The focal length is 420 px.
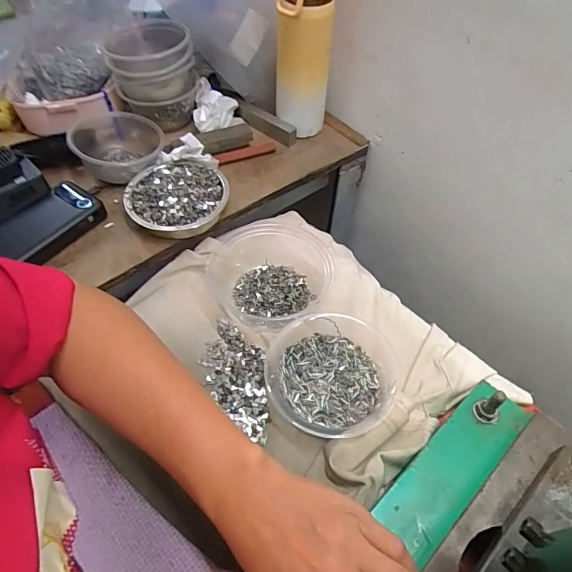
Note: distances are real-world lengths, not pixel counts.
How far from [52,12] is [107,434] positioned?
23.69 inches

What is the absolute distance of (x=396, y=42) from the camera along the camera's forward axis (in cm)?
55.1

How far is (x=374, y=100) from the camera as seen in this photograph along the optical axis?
601mm

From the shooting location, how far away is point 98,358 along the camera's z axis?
29.8cm

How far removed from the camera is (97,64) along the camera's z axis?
623mm

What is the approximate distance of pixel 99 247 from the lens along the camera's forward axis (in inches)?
19.86

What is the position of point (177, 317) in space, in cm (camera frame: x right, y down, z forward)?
(-12.5, 3.6, 48.6)

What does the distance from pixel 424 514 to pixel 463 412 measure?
9.5 centimetres

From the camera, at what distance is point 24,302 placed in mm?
289

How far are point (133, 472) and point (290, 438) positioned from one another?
0.14m

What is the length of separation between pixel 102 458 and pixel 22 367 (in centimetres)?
14.4

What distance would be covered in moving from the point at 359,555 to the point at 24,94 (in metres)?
0.74

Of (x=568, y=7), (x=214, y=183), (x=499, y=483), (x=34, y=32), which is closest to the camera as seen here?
(x=499, y=483)

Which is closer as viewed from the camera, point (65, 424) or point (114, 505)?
point (114, 505)

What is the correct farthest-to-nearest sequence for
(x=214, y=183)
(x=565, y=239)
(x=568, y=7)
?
(x=214, y=183), (x=565, y=239), (x=568, y=7)

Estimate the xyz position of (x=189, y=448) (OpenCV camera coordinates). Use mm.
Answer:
(-63, 107, 279)

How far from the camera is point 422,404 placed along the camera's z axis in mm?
408

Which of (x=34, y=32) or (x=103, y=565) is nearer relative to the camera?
(x=103, y=565)

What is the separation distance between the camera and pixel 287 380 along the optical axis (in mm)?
406

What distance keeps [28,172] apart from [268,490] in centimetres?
48.2

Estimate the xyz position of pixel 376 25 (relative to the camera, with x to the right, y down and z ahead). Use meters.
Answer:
(0.119, -0.341, 0.556)

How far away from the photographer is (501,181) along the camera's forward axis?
0.50m

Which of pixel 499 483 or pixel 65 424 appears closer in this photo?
pixel 499 483
